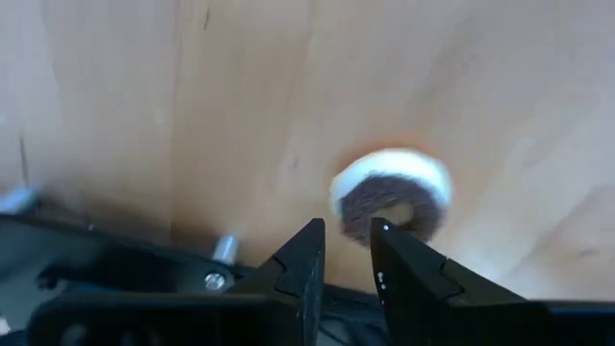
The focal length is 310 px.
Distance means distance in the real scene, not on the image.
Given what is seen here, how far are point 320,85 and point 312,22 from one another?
0.84 inches

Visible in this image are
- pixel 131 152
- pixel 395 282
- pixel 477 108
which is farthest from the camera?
pixel 131 152

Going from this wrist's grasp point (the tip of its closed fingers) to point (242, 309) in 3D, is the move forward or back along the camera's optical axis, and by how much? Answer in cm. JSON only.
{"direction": "back", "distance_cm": 7.6}

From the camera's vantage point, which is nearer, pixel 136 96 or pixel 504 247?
pixel 136 96

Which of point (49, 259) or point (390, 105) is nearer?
point (390, 105)

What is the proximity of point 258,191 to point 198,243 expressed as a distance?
1.94 inches

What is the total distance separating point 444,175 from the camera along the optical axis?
131 mm

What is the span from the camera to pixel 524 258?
0.152 metres

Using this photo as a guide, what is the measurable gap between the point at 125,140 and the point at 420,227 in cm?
13.4

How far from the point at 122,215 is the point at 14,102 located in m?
0.064

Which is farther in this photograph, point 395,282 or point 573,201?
point 573,201

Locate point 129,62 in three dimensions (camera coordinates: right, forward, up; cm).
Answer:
(-6.8, 11.5, 4.2)

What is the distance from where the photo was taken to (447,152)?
0.411 feet

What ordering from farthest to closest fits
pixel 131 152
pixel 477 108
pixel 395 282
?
pixel 131 152 > pixel 477 108 > pixel 395 282

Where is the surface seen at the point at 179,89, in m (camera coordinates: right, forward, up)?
(-0.051, 0.120, 0.033)

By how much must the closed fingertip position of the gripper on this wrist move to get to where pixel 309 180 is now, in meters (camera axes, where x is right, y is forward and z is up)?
(-0.010, 0.028, 0.017)

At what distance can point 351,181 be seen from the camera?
0.428 feet

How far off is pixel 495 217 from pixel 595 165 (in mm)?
42

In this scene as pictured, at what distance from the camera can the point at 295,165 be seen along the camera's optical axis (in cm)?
13.5

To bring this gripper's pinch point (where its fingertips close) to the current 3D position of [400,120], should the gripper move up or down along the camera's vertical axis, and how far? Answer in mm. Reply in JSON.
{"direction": "up", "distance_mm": 41}

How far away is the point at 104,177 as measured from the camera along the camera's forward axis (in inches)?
5.69

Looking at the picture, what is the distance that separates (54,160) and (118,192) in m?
0.030

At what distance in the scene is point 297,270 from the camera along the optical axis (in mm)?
68

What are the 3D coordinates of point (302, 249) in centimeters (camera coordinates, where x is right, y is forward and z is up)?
(-0.2, 7.8, -1.8)

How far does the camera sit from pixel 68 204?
154mm

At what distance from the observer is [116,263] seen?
0.457 feet

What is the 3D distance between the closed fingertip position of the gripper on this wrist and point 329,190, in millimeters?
33
